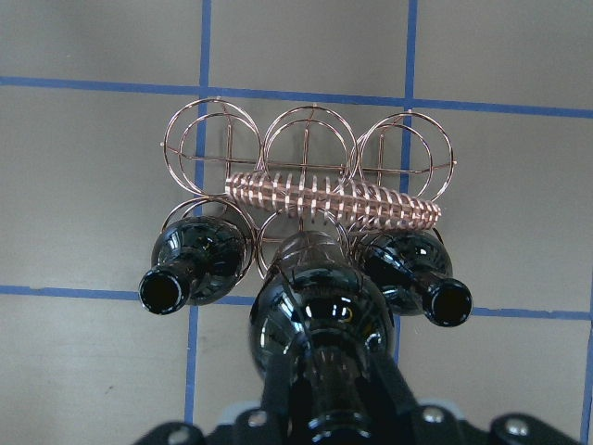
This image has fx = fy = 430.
Which is closer to where the photo was taken from, point (x=542, y=107) or the braided handle at (x=334, y=198)? Reply in plain English. Answer: The nearer one is the braided handle at (x=334, y=198).
Estimate the real-world distance between point (x=542, y=107) and the braided handle at (x=334, y=198). Reply in plain English. Answer: The distance is about 43.7 cm.
What depth would a depth sensor at the camera report for point (x=444, y=383)? Reply in plain English. Answer: About 50.9 cm from the camera.
Work out how far point (x=148, y=422) is from the camera's viewpoint. Reply in plain English. Answer: 50.4 cm, roughly.
What's the range from the camera to point (x=79, y=346)? Reply in plain English. Answer: I'd say 49.9 cm.
